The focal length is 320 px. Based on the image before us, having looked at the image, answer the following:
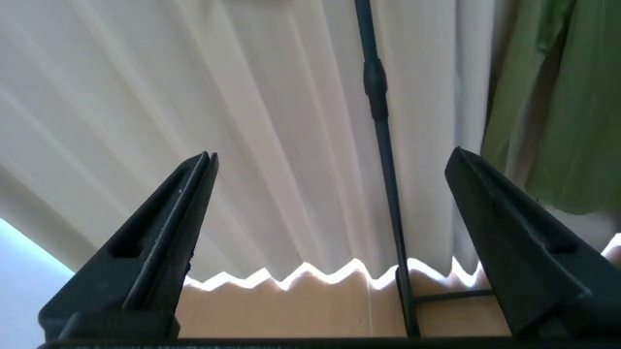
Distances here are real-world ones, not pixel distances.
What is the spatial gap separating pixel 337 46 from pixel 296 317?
961 mm

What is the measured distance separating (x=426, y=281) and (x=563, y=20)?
2.828 feet

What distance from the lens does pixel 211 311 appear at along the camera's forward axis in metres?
1.30

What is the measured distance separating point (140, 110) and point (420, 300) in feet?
3.37

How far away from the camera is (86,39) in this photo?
0.67 m

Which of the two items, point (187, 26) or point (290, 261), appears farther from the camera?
point (290, 261)

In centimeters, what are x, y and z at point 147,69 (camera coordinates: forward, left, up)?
(70.1, 34.8, 23.9)

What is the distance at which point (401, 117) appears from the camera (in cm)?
72.1

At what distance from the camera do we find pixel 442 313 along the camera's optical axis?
102.2cm

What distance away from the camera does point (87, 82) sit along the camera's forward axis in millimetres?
740

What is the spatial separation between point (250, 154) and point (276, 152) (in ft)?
0.24

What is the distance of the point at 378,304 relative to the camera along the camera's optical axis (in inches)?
43.66

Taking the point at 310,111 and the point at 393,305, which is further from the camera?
the point at 393,305

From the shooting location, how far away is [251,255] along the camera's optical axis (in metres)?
1.21

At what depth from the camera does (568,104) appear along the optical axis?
2.000 feet

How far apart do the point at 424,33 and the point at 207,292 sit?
1.27 m

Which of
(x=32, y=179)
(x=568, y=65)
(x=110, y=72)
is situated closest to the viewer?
(x=568, y=65)

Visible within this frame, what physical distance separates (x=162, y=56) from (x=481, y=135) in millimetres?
721

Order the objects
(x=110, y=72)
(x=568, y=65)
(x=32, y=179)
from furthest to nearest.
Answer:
(x=32, y=179) > (x=110, y=72) > (x=568, y=65)

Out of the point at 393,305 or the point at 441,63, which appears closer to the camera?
the point at 441,63

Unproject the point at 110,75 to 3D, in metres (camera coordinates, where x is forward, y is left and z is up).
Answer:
(0.723, 0.446, 0.234)

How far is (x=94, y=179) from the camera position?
94.9 cm

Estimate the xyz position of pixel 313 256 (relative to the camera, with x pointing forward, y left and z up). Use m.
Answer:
(1.157, -0.033, -0.291)
